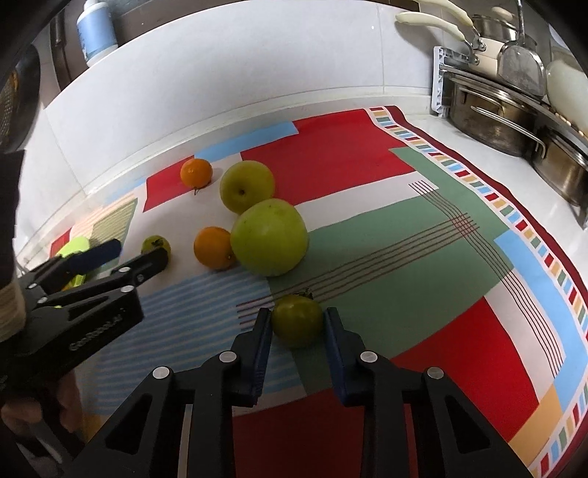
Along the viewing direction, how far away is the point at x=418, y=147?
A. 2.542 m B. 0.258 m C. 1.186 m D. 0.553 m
B
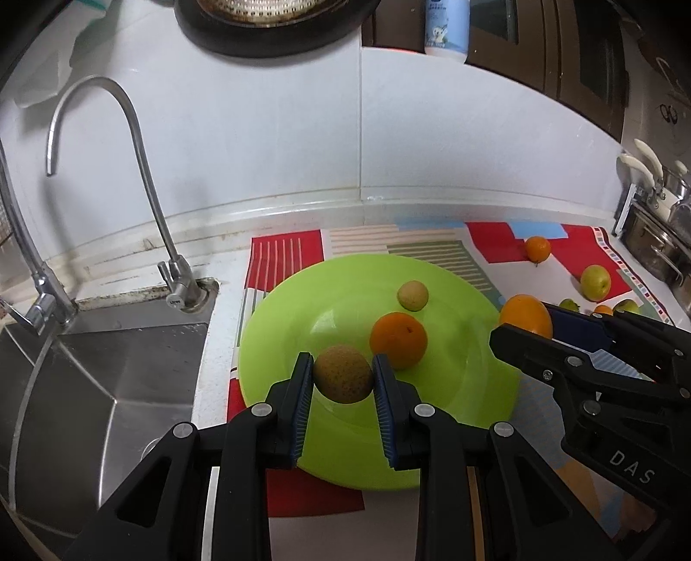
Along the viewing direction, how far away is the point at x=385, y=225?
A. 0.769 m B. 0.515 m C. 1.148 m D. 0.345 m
D
